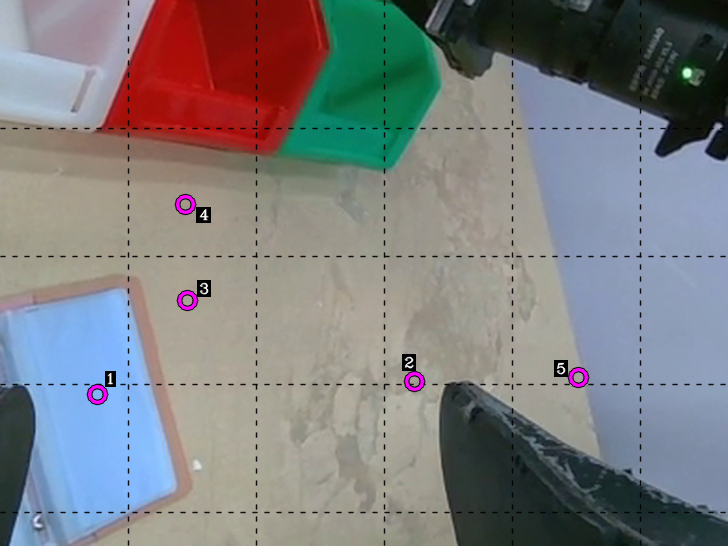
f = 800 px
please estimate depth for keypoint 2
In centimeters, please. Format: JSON {"answer_cm": 55.5}
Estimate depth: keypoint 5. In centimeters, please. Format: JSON {"answer_cm": 79.8}
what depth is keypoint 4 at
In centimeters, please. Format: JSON {"answer_cm": 41.5}
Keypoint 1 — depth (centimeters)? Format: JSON {"answer_cm": 33.1}
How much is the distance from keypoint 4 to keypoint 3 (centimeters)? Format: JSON {"answer_cm": 5.3}
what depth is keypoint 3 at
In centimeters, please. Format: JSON {"answer_cm": 39.8}
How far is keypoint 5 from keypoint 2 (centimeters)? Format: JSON {"answer_cm": 29.8}
